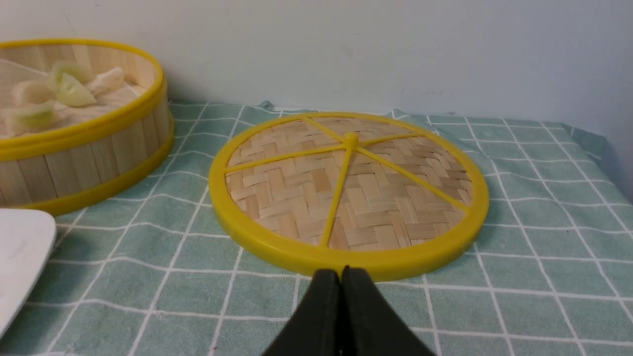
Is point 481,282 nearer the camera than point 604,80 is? Yes
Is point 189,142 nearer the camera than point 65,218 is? No
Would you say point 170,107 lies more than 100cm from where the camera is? No
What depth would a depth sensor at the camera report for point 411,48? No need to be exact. Around 53cm
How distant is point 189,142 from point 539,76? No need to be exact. Around 42cm
